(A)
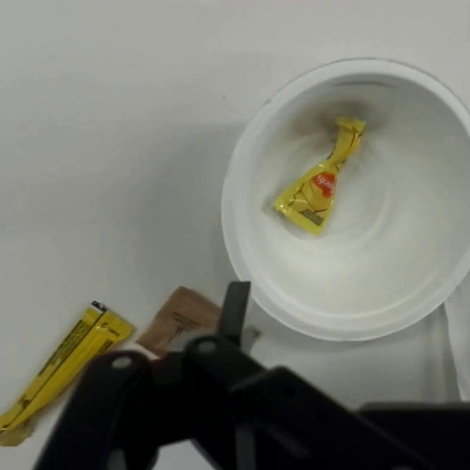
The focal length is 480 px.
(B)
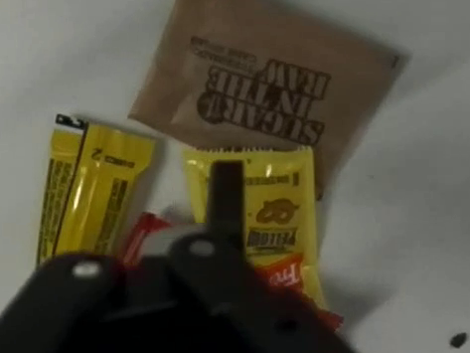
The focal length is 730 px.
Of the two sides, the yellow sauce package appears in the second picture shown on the left.
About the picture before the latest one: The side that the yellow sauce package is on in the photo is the right.
